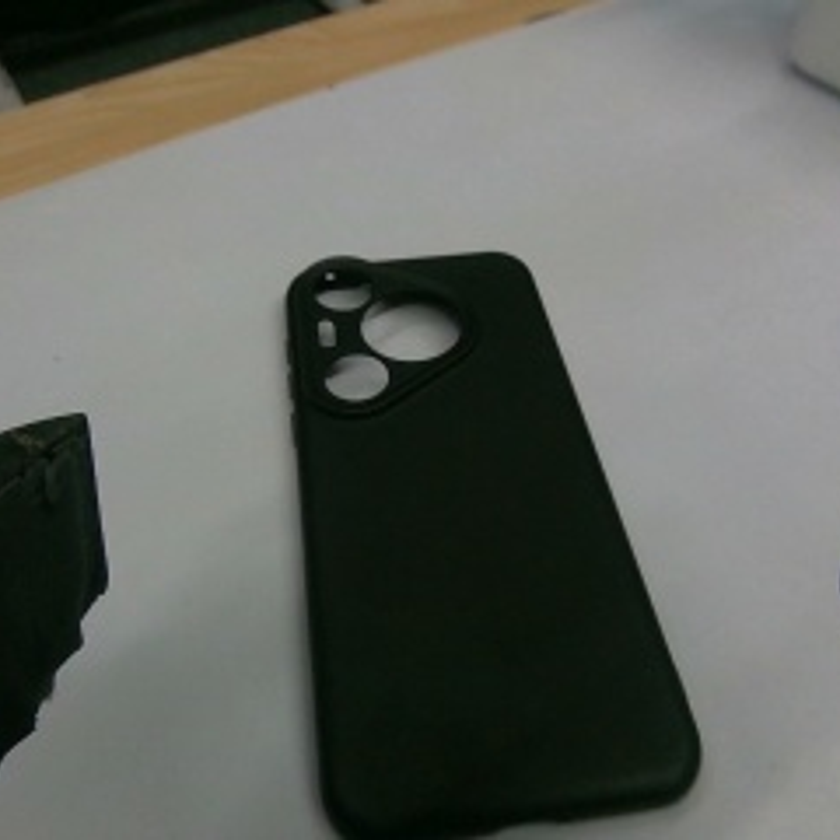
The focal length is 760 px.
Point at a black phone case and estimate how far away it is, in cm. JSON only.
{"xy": [502, 712], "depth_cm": 15.6}
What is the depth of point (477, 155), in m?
0.29
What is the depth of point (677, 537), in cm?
19.3
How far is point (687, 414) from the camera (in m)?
0.22
